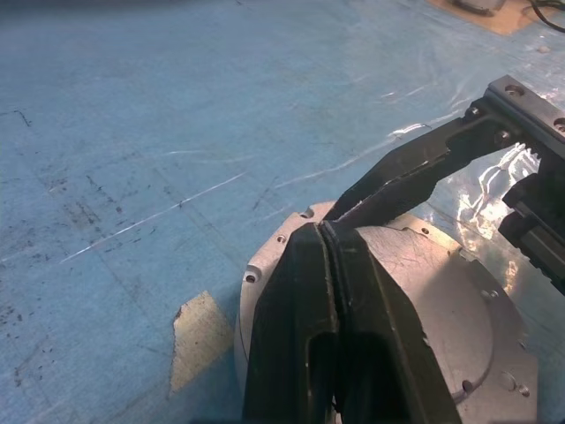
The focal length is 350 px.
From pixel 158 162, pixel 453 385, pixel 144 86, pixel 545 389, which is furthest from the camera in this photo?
pixel 144 86

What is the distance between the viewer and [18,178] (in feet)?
0.50

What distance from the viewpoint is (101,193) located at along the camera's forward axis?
0.513 ft

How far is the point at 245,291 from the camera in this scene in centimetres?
11.8

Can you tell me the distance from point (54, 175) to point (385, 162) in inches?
5.75

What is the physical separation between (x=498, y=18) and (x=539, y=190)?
0.54 m

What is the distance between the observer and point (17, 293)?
0.12 metres

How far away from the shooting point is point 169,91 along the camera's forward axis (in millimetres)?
222

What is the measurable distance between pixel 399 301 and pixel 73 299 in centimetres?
11.3

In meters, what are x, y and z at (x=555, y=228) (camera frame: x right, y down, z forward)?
(0.093, 0.005, 0.115)

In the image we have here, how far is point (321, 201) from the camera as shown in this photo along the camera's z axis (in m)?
0.18

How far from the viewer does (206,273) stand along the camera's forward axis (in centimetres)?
14.0

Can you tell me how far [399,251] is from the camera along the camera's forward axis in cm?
11.7

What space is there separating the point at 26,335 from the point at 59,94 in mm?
147

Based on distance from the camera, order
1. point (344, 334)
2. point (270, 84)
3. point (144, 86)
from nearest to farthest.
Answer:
point (344, 334), point (144, 86), point (270, 84)

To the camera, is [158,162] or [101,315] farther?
[158,162]

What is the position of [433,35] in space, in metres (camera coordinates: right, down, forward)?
(0.179, -0.209, 0.402)

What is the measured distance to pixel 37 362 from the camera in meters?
0.11

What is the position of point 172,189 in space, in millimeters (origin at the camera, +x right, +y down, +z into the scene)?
(-52, -12, 166)

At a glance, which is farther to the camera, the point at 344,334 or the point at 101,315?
the point at 101,315

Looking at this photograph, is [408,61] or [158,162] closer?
[158,162]

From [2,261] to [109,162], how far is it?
0.06 metres

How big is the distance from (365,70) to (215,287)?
0.813 feet
